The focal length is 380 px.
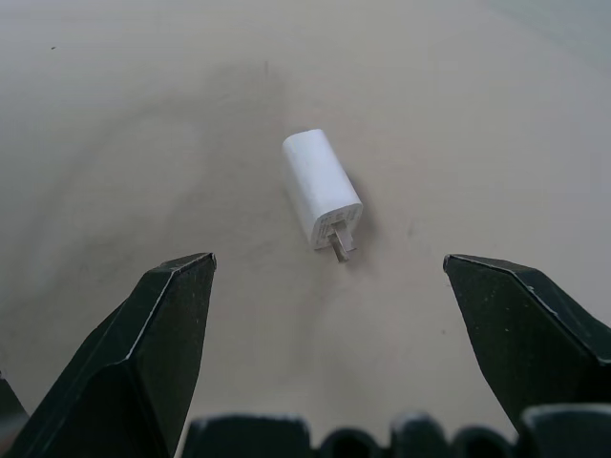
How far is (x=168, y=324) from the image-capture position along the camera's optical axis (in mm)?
69

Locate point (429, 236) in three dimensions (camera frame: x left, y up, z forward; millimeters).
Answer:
(-64, -4, 187)

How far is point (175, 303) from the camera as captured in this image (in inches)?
2.87

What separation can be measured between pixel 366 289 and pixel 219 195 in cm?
8.5

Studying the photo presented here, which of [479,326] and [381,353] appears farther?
[381,353]

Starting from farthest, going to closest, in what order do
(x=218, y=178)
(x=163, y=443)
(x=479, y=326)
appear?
1. (x=218, y=178)
2. (x=479, y=326)
3. (x=163, y=443)

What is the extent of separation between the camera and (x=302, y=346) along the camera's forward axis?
0.493 ft

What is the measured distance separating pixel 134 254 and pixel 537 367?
15.5 centimetres

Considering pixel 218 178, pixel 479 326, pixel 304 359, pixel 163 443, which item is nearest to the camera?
pixel 163 443

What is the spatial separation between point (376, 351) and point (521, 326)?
8.5 cm

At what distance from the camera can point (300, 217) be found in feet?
0.583

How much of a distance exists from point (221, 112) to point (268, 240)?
0.086 meters

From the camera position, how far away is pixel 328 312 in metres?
0.162

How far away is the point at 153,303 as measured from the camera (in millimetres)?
67

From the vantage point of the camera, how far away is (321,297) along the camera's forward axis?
16.6cm

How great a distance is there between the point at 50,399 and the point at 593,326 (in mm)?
86

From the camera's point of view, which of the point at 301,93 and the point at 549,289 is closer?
the point at 549,289

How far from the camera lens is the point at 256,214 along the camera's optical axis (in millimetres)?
186

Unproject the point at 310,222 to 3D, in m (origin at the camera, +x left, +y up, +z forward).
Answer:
(-0.004, 0.002, 0.163)

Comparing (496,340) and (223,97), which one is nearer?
(496,340)

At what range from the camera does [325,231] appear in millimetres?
166

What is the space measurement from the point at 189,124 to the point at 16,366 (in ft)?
0.450

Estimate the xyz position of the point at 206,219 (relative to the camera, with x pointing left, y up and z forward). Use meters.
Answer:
(0.045, 0.004, 0.181)
